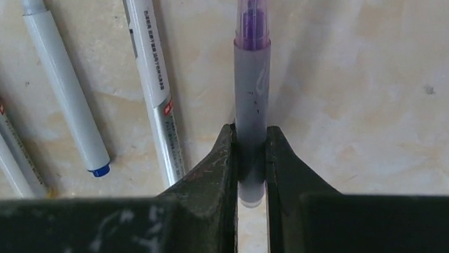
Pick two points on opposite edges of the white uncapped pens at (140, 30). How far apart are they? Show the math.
True size ≈ 1.0 cm
Edge pixels: (129, 33), (157, 27)
Size in pixels = √((157 - 129)² + (33 - 27)²) = 29 px
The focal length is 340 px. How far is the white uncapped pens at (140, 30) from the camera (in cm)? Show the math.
Depth = focal length · true size / size in pixels = 340 · 1.0 / 29 = 11.7 cm
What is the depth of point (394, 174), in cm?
17.1
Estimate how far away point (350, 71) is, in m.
0.147
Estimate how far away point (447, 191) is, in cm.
17.9
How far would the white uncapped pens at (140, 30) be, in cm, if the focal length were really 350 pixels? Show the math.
Depth = focal length · true size / size in pixels = 350 · 1.0 / 29 = 12.1 cm
